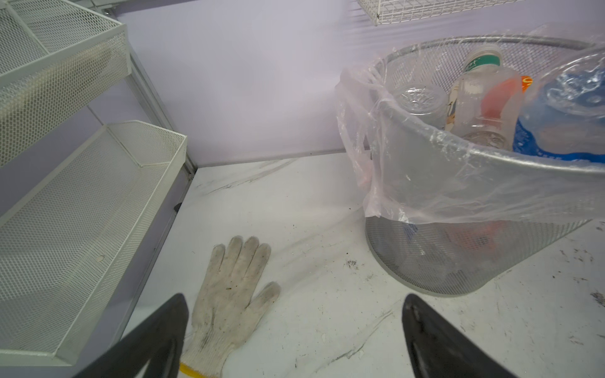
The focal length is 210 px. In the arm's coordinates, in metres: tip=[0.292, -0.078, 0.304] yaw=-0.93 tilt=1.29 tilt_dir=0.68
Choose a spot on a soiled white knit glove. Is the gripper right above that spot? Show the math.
Soiled white knit glove: pixel (225, 317)
Spot straight below the gripper: below the picture
Gap right in the picture ≈ -0.153 m
Gap up in the picture ≈ 0.089 m
Picture right, in the arm's axes = (cos(yaw), sin(yaw)) = (cos(-0.93), sin(-0.93)) = (0.598, -0.802)
Picture up, in the arm's axes = (-sin(yaw), cos(yaw)) = (0.802, 0.598)
Move = gap right · picture right + gap up · picture up = -0.153 · (0.598, -0.802) + 0.089 · (0.802, 0.598) = (-0.020, 0.176) m
New position = tip + move = (0.292, -0.078) + (-0.020, 0.176) = (0.272, 0.098) m
Length of the move = √((-0.020)² + 0.176²) = 0.177 m
Lined up (within 0.02 m)? 0.177 ≥ 0.02, so no
